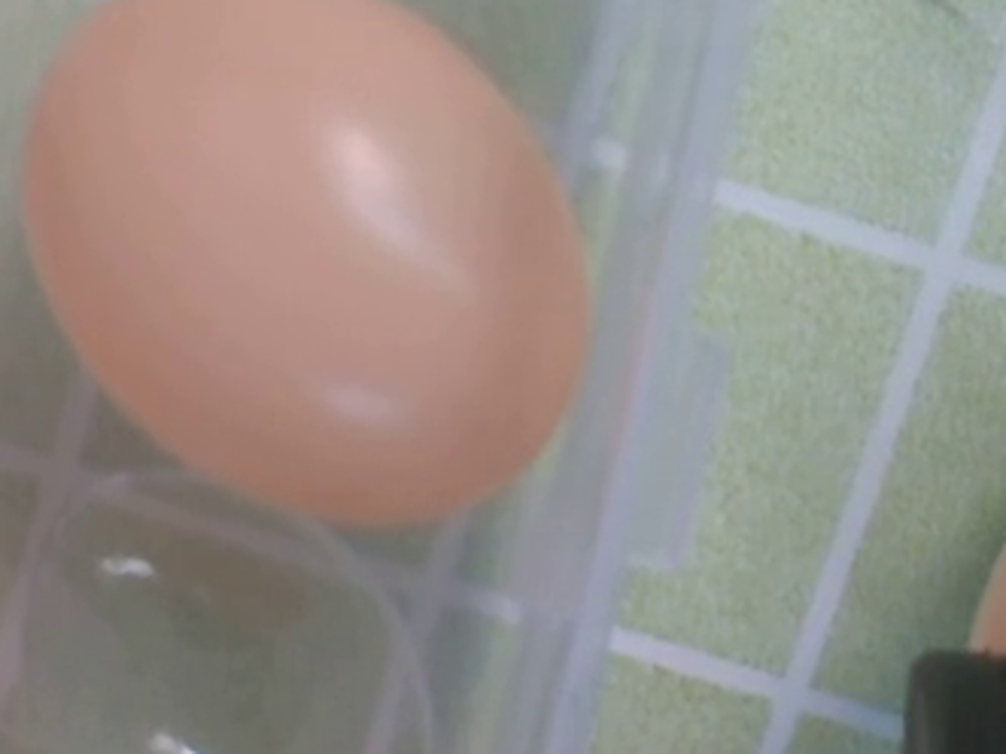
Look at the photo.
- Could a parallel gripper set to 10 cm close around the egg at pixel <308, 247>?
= yes
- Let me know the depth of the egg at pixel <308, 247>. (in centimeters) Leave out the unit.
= 14.3
